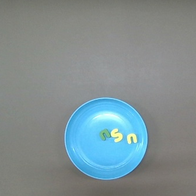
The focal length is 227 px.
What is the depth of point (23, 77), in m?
0.547
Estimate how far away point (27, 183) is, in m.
0.567
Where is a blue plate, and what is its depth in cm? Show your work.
Pixel: (86, 157)
Endpoints: (76, 109), (135, 168)
Size in pixels = √((135 - 76)² + (168 - 109)²) = 83 px
True size ≈ 19.9 cm
Depth = focal length · true size / size in pixels = 227 · 19.9 / 83 = 54.4 cm
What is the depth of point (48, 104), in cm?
55.4
